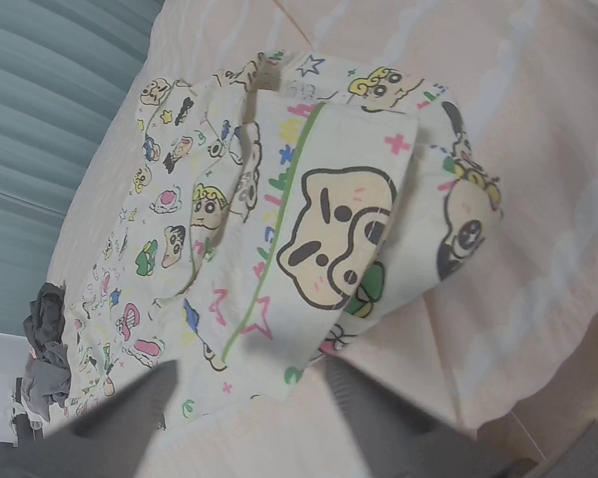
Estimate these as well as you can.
The vector from the surface at x=363, y=264 to the surface at x=135, y=215 has a length of 0.32 metres.
The surface at x=371, y=55 appears at a camera distance of 0.16 metres.
Of the surface at x=363, y=264 and the surface at x=168, y=355, the lower depth value goes to the surface at x=363, y=264.
The estimated distance from the surface at x=168, y=355 to the surface at x=188, y=435 is 0.07 metres.
Seen from the camera, the surface at x=246, y=77 lies at a depth of 0.18 metres.
The distance between the lens and the surface at x=135, y=215 is 0.29 metres.
